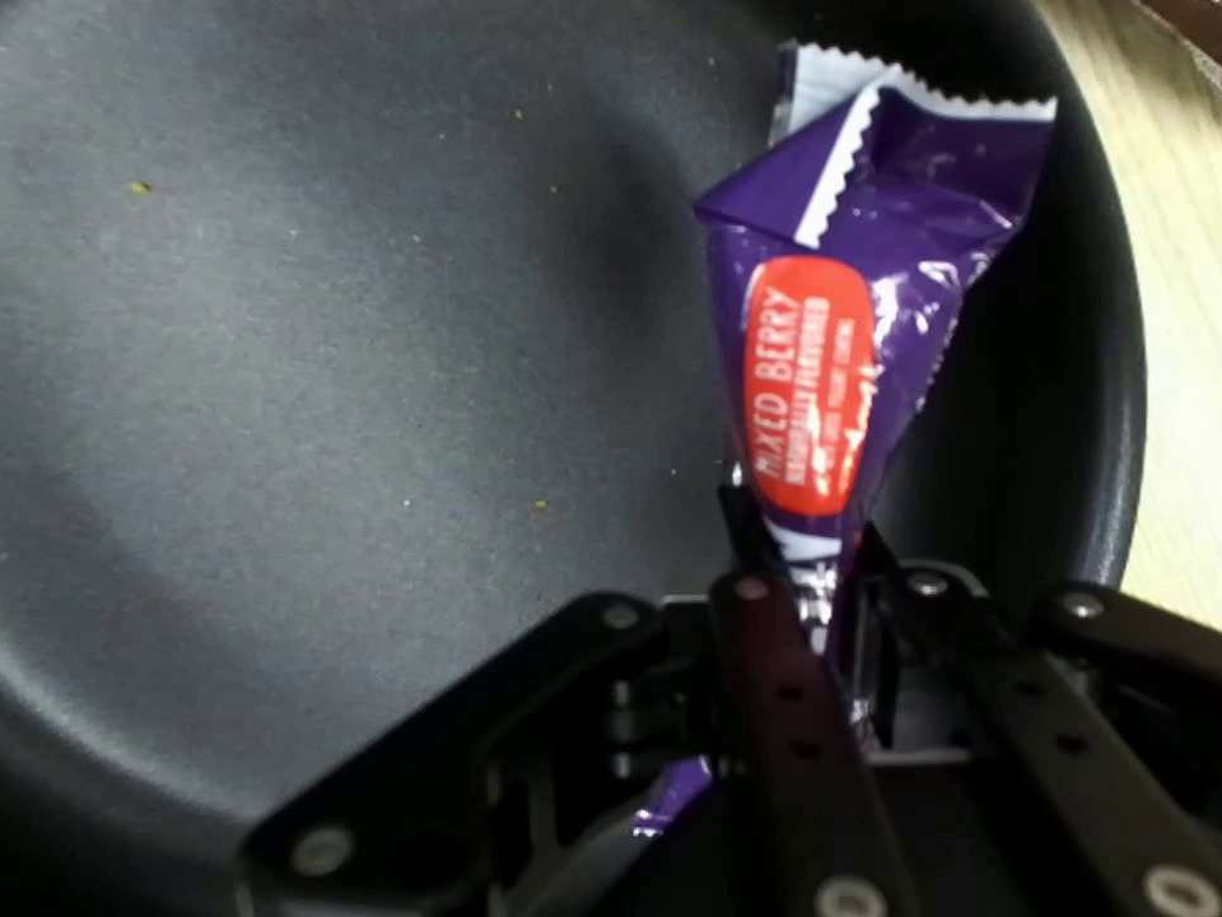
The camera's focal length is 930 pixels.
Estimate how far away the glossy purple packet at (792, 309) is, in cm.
13.6
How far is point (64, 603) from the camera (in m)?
0.215
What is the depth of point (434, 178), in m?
0.192
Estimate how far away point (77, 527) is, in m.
0.210
